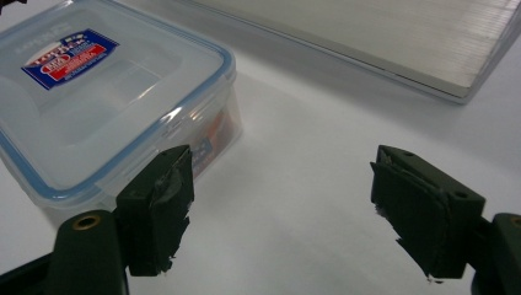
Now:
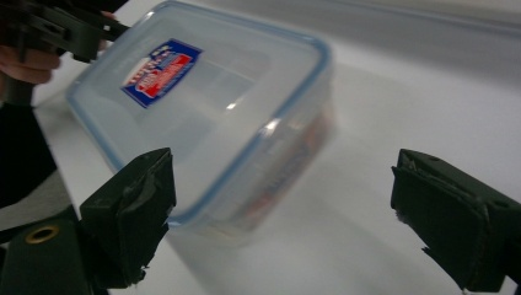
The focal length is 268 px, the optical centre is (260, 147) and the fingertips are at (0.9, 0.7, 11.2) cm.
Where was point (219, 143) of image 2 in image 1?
[120, 128]
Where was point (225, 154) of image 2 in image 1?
[125, 137]
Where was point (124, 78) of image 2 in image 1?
[28, 58]
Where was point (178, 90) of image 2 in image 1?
[86, 77]
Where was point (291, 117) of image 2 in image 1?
[189, 108]
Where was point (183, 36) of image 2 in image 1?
[101, 28]
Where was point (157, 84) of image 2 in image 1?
[65, 68]
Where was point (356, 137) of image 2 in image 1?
[257, 140]
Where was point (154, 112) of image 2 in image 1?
[57, 95]
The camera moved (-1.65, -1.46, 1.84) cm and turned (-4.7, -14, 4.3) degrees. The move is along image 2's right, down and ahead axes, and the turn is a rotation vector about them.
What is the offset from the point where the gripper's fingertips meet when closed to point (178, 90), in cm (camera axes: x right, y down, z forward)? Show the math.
In image 1: (86, 77)
Lens distortion: small, but the point shifts too little to triangulate reliably
Estimated depth: about 17.4 cm
Right of the camera = (x - centre x) * depth / focal length = (178 - 260) * 17.4 / 268 = -5.3 cm
Down from the camera = (y - centre y) * depth / focal length = (90 - 147) * 17.4 / 268 = -3.7 cm
From the fingertips = (right, down, depth) - fingertips = (-5.3, -3.7, 17.4) - (0.9, 0.7, 11.2) = (-6.2, -4.4, 6.2) cm
If I closed now, would that point be between the fingertips? no
